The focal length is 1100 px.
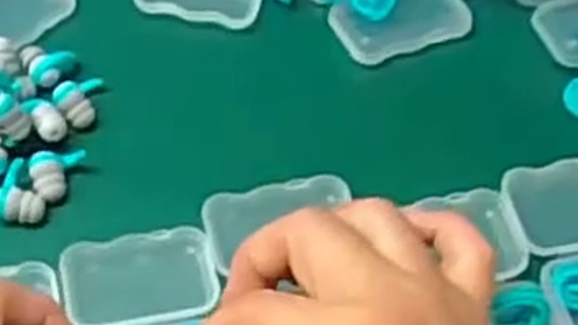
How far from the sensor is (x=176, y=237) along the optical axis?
408 mm

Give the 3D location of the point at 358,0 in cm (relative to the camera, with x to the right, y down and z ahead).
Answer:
(2.8, -6.8, 47.6)

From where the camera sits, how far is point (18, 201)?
406 mm

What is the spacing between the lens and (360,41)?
1.560 ft

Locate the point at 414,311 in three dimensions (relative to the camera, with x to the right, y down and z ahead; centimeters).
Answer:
(3.6, 4.3, 32.3)

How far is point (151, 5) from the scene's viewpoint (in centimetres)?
48.5

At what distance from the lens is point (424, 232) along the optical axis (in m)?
0.377

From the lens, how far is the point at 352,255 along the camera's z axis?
342 mm

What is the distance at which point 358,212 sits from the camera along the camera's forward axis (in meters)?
0.360

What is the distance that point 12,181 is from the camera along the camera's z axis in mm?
416

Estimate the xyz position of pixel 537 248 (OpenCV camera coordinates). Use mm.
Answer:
(90, 32, 415)

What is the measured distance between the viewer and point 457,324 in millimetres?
337
